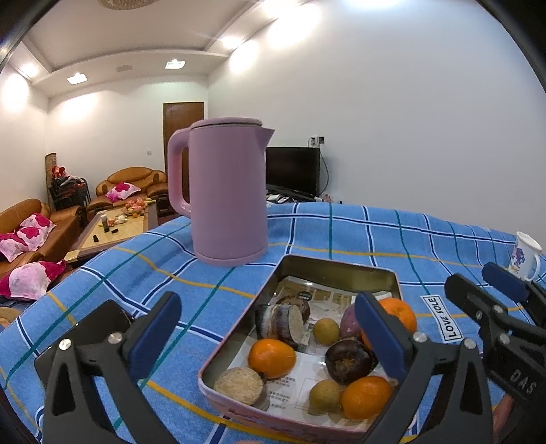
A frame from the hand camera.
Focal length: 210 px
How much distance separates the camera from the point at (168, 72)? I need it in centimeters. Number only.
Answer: 292.9
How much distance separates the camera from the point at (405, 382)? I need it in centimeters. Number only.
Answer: 4.2
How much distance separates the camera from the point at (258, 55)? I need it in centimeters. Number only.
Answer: 209.0
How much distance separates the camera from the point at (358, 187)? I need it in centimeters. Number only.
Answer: 157.3
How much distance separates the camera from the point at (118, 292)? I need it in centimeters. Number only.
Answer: 22.6
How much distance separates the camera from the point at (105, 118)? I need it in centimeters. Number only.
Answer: 261.2
